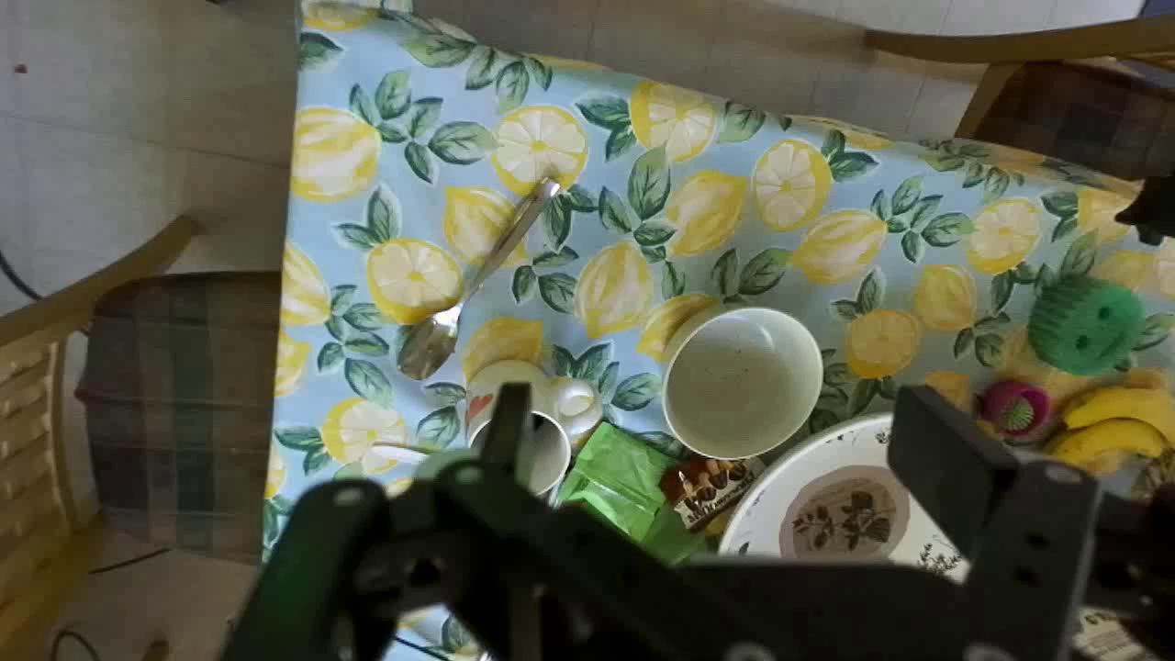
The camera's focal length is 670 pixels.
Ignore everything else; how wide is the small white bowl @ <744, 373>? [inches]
5 in.

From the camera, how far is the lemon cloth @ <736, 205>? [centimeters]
59 cm.

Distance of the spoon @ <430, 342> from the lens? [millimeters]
564 mm.

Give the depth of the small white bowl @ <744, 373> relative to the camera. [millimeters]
641 mm.

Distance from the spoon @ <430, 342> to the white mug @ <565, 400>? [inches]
5 in.

